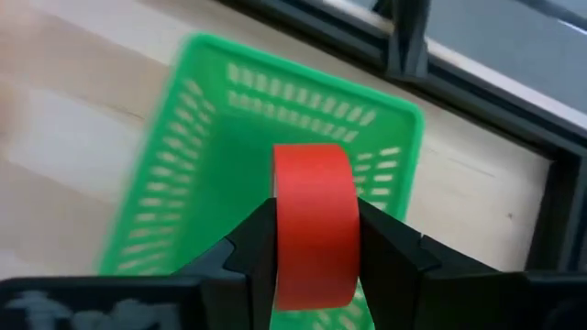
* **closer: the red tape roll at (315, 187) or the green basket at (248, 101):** the red tape roll
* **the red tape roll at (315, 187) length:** 54 millimeters
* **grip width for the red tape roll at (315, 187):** 24 millimeters
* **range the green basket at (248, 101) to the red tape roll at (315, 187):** 95 millimeters
